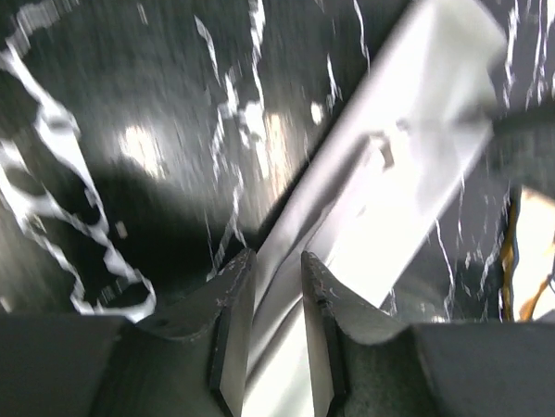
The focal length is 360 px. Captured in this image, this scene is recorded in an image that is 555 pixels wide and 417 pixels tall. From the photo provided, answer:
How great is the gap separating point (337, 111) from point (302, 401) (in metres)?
0.15

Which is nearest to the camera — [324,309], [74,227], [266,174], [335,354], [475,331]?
[475,331]

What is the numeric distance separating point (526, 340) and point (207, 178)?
4.63 inches

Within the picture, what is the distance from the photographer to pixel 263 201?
0.497 ft

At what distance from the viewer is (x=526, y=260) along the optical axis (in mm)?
281

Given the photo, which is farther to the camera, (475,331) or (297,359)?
(297,359)

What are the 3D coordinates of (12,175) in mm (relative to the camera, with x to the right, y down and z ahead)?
(-77, -10, 105)

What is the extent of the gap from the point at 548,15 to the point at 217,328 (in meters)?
0.30

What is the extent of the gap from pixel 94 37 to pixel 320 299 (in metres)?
0.10

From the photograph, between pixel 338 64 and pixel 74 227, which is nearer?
pixel 74 227

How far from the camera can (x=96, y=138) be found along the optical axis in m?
0.12

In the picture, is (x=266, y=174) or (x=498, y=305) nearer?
(x=266, y=174)

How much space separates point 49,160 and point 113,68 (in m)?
0.04

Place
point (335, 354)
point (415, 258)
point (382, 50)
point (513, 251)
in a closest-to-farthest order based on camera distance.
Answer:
point (335, 354) < point (382, 50) < point (415, 258) < point (513, 251)

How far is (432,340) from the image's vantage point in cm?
3.3

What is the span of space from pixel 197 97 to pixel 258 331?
0.10 metres

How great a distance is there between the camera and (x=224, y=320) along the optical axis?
0.08m

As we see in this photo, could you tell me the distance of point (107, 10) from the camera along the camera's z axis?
0.361ft

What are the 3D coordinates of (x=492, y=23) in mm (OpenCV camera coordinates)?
(126, -109, 209)

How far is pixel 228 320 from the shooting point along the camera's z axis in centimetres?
8.0

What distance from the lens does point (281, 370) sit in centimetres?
16.8

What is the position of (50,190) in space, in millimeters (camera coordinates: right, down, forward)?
(-70, -6, 111)

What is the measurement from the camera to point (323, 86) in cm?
15.6
